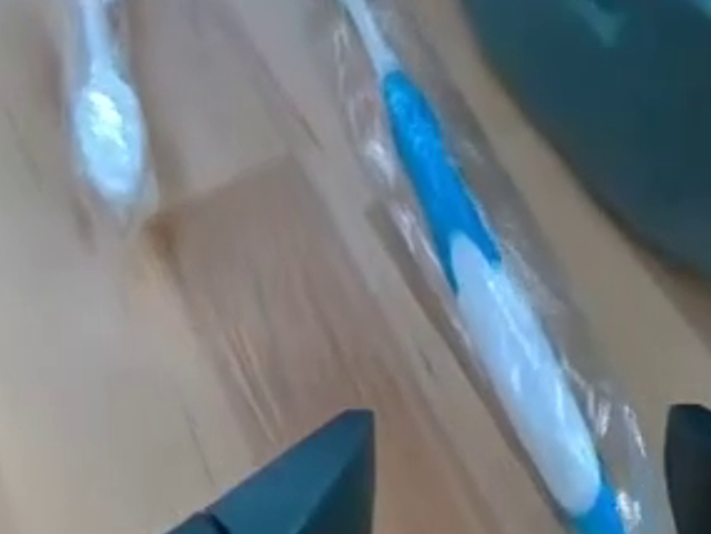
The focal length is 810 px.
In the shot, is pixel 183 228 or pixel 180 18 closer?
pixel 183 228

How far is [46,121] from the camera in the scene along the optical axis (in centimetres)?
20.3

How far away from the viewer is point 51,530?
0.154 m

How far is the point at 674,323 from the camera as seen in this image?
0.161 metres

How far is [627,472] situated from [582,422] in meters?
0.013

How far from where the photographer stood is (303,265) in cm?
17.7

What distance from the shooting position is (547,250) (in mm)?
172

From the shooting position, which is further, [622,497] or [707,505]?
[622,497]

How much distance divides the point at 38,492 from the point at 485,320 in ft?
0.296

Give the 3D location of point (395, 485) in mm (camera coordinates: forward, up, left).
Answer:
(151, -41, -8)

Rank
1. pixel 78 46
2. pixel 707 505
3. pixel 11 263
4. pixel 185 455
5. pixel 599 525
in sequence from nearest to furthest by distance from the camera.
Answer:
pixel 707 505, pixel 599 525, pixel 185 455, pixel 11 263, pixel 78 46

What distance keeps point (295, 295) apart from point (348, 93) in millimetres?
56

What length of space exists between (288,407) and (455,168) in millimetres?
64

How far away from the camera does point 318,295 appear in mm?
173

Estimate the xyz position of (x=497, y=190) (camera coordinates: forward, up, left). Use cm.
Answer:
(18.1, 1.7, -3.3)

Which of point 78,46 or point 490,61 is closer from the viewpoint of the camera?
point 490,61

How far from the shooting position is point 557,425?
14.5 centimetres

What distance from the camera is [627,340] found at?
0.526 feet

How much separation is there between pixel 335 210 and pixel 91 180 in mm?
55

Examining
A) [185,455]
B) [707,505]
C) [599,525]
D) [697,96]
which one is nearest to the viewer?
[707,505]

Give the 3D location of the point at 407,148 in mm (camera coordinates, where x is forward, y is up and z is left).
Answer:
(185, 27, -13)

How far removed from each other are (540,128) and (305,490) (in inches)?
5.06

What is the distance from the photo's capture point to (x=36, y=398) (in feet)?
0.551
